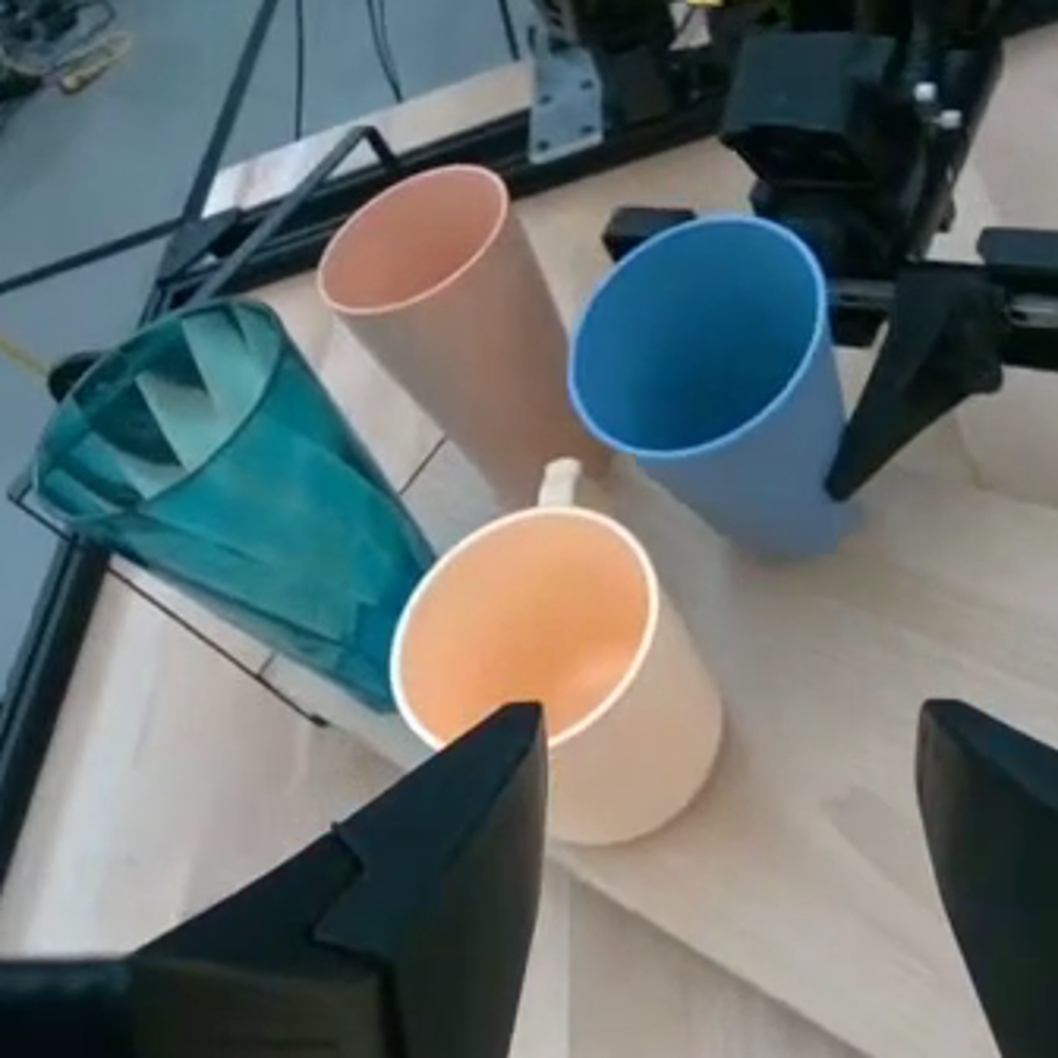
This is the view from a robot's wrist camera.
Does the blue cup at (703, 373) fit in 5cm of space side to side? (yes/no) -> no
